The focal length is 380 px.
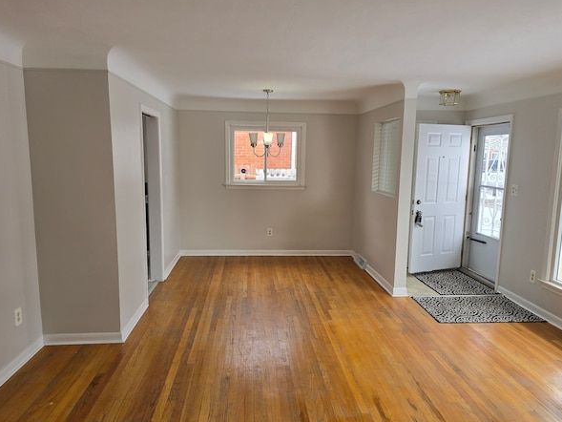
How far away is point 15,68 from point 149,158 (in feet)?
6.15

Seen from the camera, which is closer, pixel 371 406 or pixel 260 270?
pixel 371 406

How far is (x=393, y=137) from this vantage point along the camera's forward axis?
4.82m

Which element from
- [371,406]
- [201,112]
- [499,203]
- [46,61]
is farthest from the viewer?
[201,112]

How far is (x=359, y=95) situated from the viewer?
5.24 metres

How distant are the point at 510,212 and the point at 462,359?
2038mm

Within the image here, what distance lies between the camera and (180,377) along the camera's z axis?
2.77 metres

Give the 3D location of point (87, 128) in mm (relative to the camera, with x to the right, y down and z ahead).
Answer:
(-1514, -645, 3035)

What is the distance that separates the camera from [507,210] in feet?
14.2

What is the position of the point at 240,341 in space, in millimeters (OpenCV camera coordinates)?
(-347, 1132, 3329)

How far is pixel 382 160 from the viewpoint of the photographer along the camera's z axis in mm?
5170

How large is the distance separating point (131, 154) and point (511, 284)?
14.0ft

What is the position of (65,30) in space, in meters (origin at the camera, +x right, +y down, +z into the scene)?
(-1.40, -1.17, 2.53)

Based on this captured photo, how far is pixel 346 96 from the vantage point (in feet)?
17.6

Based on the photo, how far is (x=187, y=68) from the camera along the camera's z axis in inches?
143

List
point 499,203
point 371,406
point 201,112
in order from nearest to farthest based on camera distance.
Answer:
point 371,406 → point 499,203 → point 201,112

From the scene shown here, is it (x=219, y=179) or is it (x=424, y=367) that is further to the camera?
(x=219, y=179)

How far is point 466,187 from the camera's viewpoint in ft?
17.1

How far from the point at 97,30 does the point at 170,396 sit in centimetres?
245

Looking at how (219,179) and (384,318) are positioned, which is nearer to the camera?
(384,318)

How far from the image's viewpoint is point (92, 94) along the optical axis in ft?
9.87

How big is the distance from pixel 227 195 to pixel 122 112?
2.81 m

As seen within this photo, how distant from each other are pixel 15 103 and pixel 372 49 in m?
2.64
